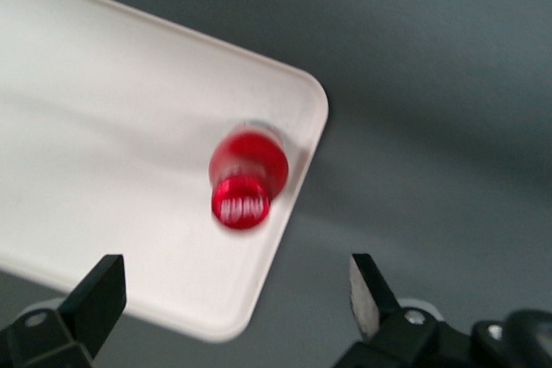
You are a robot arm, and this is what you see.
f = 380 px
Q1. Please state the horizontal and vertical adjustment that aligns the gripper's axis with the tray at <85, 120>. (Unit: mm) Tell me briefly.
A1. Shift 148 millimeters left and 37 millimeters up.

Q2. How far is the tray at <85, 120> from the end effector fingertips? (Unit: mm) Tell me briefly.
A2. The tray at <85, 120> lies roughly 251 millimeters from the fingertips.

